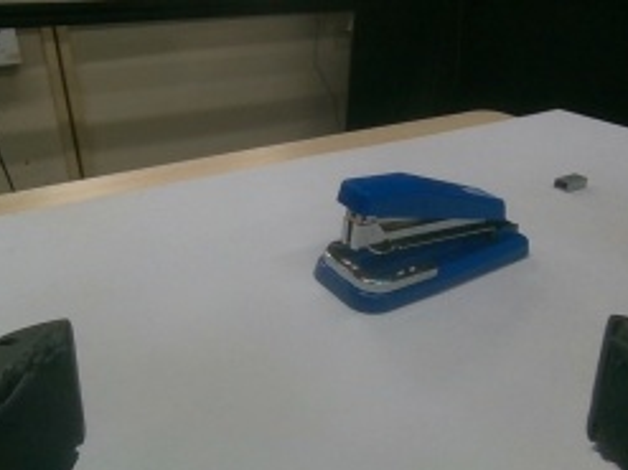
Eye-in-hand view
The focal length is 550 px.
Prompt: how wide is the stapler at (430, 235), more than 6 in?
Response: no

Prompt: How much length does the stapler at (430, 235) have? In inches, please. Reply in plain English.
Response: The real-world length of the stapler at (430, 235) comes to approximately 4.5 in.

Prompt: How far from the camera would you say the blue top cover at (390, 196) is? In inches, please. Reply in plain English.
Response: The camera is separated from the blue top cover at (390, 196) by 11.0 in.

